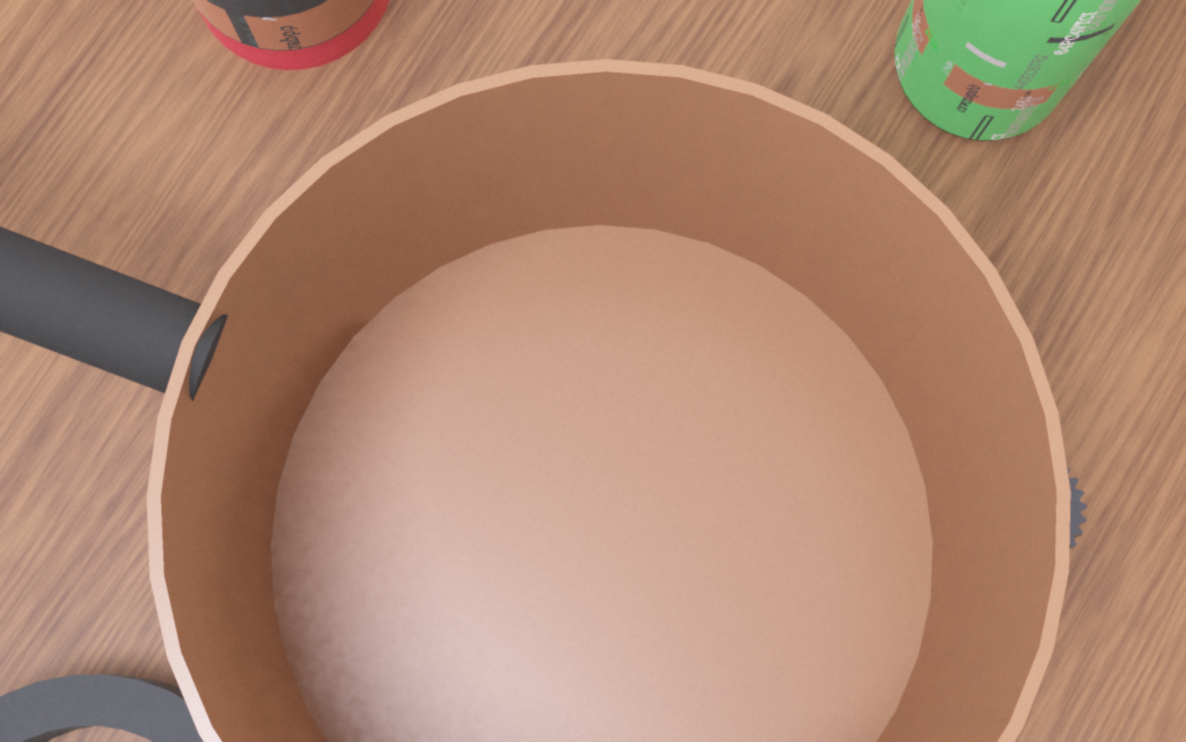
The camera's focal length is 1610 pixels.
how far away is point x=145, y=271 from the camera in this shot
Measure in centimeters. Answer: Around 47.6 cm
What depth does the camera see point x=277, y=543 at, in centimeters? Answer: Around 45.6 cm
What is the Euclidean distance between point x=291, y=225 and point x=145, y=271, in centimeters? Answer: Around 12.3 cm
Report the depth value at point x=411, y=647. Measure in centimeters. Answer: Around 45.0 cm
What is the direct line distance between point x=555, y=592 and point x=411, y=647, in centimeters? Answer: Around 4.3 cm
